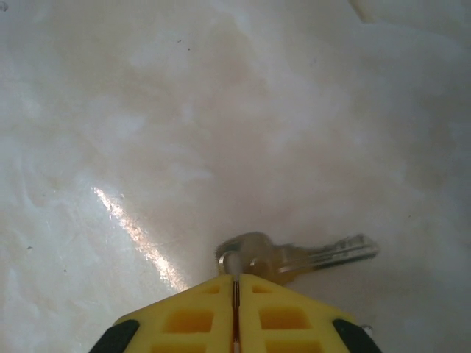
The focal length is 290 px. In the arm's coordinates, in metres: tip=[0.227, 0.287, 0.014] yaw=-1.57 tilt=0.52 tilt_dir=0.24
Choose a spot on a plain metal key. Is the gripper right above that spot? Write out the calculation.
Plain metal key: at (316, 257)
Spot straight below the gripper: (239, 284)
Offset right in the picture ≈ 0.026 m
Offset up in the picture ≈ 0.010 m
Picture right, in the arm's axes = (cos(yaw), sin(yaw)) = (cos(-1.57), sin(-1.57)) = (0.001, -1.000)
Picture up, in the arm's axes = (-sin(yaw), cos(yaw)) = (1.000, 0.001)
Move = offset right × picture right + offset up × picture up = 0.026 × (0.001, -1.000) + 0.010 × (1.000, 0.001) = (0.010, -0.026) m
Goal = tip + move = (0.227, 0.287) + (0.010, -0.026) = (0.237, 0.261) m
Distance to move = √(0.010² + (-0.026)²) = 0.028 m
Lined up (within 0.02 m)? 0.028 ≥ 0.02, so no
